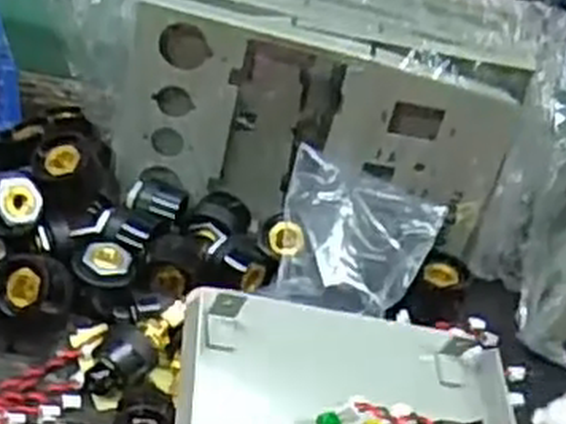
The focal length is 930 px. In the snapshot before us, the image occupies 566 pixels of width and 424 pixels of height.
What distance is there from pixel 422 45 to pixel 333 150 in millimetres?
80

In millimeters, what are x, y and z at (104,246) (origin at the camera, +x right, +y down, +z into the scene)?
(-106, 20, 545)

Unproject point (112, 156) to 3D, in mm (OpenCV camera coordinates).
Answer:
(-114, -37, 620)

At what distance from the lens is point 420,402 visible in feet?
1.22

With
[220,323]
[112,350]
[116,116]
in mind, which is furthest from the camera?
[116,116]

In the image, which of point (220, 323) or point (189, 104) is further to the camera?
point (189, 104)

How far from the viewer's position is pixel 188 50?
561 millimetres

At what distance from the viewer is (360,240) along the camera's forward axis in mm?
584

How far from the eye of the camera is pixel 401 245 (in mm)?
579

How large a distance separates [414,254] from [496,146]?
3.15 inches

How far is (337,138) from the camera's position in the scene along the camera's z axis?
0.58m

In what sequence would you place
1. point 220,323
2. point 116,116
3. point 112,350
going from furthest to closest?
point 116,116
point 112,350
point 220,323

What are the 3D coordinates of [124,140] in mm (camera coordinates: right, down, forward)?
(-105, -47, 612)

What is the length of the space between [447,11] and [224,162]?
16.7cm

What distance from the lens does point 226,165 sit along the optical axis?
62.4cm

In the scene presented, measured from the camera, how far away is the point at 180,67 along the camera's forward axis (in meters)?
0.57

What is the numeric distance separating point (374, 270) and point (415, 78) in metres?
0.12

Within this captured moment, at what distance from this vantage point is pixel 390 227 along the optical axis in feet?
1.91

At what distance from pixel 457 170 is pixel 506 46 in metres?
0.08

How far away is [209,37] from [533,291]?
265 millimetres

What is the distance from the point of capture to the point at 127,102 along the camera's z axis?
598mm

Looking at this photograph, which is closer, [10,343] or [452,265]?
[10,343]

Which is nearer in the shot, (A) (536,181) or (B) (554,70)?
(B) (554,70)
